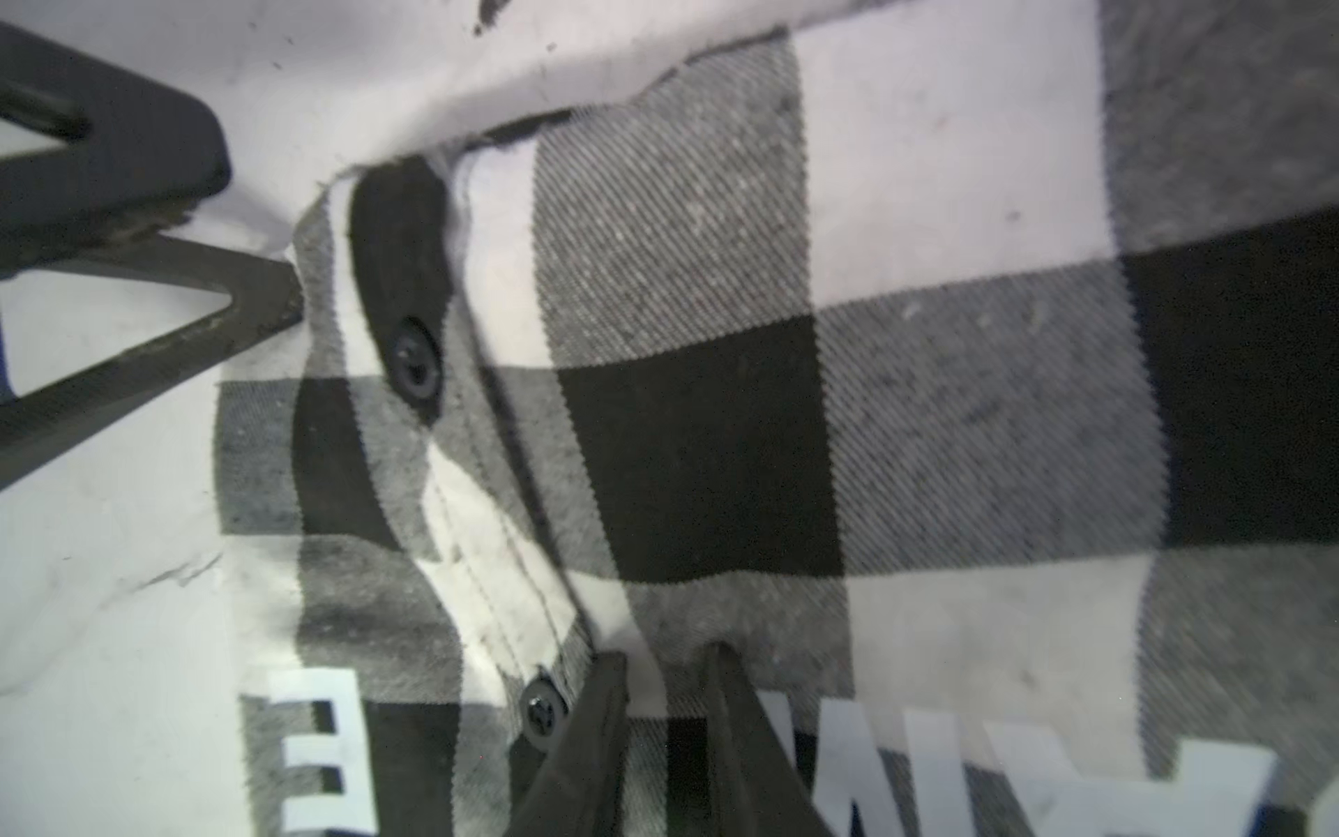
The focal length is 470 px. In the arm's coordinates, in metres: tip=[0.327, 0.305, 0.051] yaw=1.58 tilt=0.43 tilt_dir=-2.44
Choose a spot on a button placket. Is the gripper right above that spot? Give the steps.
Button placket: at (507, 544)
Going straight down, the gripper lands at: (660, 668)
Offset right in the image ~ -0.035 m
Offset up in the image ~ 0.021 m
Image right, in the arm's axes = (cos(yaw), sin(yaw)) = (cos(1.58), sin(1.58)) = (-0.009, 1.000)
Image up, in the arm's axes = (-sin(yaw), cos(yaw)) = (-1.000, -0.009)
Move = offset right * image right + offset up * image up = -0.035 * (-0.009, 1.000) + 0.021 * (-1.000, -0.009) = (-0.021, -0.035) m
New position = tip + move = (0.327, 0.305) + (-0.021, -0.035) = (0.306, 0.270) m
Distance to move = sqrt((-0.021)**2 + (-0.035)**2) = 0.041 m
Lined up (within 0.02 m)? 0.041 >= 0.02, so no
